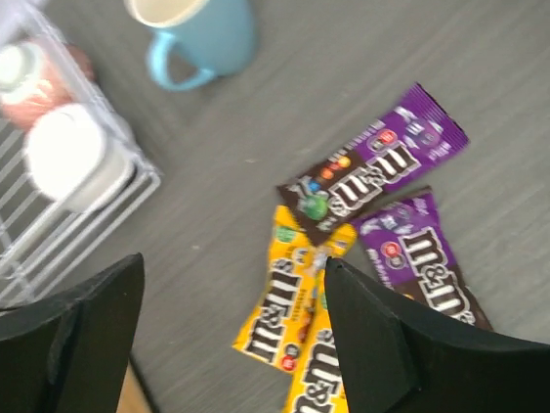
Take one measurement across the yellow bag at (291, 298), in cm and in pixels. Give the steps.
Real span: about 9.9 cm
Edges: (270, 364), (309, 244)
Span in the image = sqrt((309 - 270)^2 + (364 - 244)^2) = 126 px
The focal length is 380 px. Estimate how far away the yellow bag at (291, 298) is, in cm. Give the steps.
Distance = focal length * real span / span in the image = 380 * 9.9 / 126 = 29.9 cm
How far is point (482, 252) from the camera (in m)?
0.268
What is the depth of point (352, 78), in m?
0.322
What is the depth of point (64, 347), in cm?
8.5
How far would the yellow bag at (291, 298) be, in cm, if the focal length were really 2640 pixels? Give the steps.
Distance = focal length * real span / span in the image = 2640 * 9.9 / 126 = 207.4 cm
